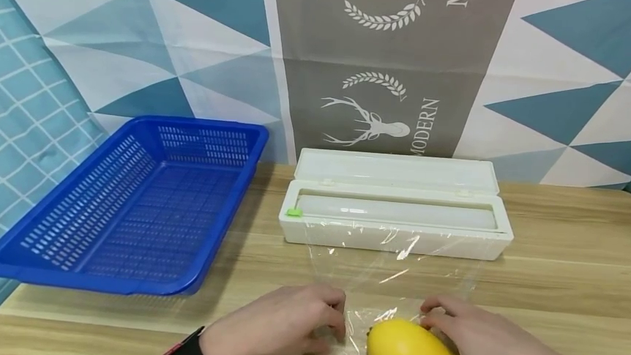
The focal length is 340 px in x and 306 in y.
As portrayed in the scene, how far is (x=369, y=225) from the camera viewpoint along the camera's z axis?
490 millimetres

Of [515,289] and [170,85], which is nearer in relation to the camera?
[515,289]

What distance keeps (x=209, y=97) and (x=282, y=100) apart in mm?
131

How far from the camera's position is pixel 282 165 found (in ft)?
2.319

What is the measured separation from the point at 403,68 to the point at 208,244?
1.238 feet

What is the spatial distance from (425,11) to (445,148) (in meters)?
0.273

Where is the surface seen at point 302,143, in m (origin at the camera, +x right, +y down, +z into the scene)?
(-0.024, -0.073, 0.649)

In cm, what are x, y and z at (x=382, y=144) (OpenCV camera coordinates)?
(12.2, -6.7, 60.7)

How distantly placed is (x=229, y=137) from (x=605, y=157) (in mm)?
683

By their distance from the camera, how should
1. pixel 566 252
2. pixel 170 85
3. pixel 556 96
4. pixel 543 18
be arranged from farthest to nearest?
pixel 170 85
pixel 566 252
pixel 556 96
pixel 543 18

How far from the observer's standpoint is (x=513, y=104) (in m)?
0.490

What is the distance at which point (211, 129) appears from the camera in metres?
0.660

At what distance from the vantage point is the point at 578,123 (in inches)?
19.39

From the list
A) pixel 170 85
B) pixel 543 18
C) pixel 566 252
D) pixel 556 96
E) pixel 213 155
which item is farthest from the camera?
pixel 213 155

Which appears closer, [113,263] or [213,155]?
[113,263]

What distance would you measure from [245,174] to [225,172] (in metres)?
0.148

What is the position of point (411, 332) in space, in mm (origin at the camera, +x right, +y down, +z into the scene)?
(115, 205, 409)

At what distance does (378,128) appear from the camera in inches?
22.69

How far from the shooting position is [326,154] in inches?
23.12

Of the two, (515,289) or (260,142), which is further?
(260,142)

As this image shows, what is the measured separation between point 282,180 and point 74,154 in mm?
362

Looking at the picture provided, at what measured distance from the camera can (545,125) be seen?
510 mm

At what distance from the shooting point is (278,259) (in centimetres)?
55.1
